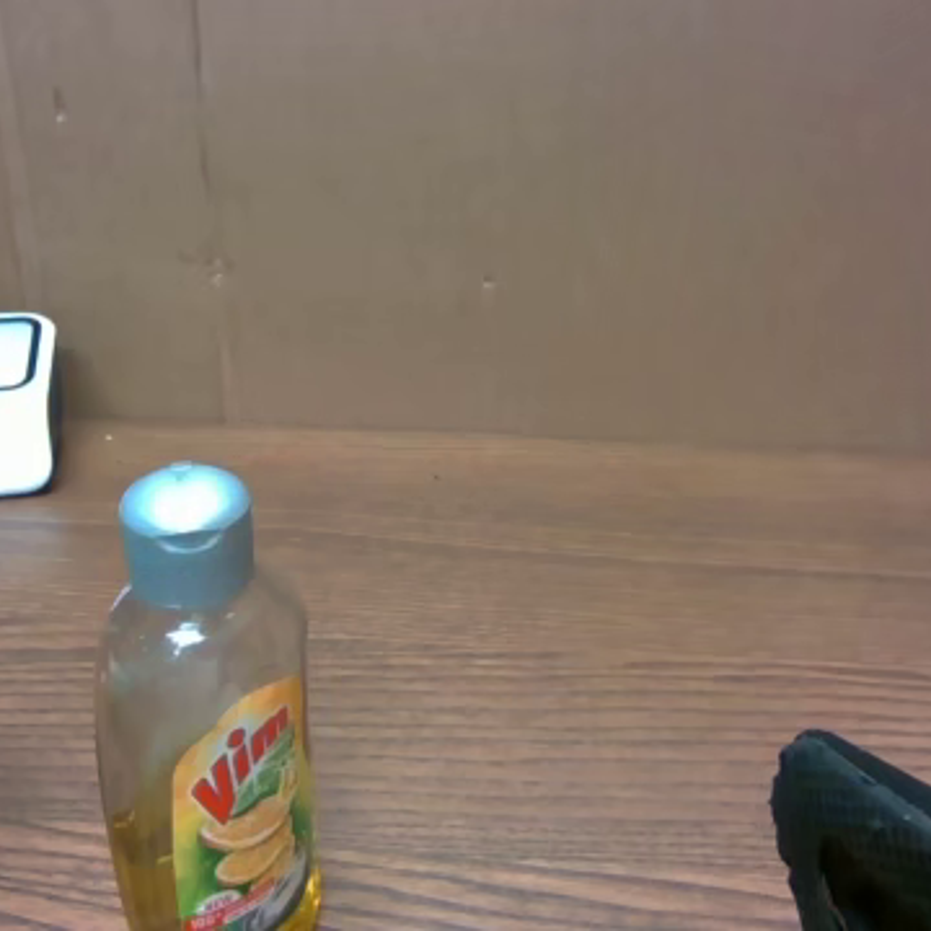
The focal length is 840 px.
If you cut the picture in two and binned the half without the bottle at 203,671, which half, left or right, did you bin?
right
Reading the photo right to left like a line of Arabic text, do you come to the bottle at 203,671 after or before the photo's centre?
after
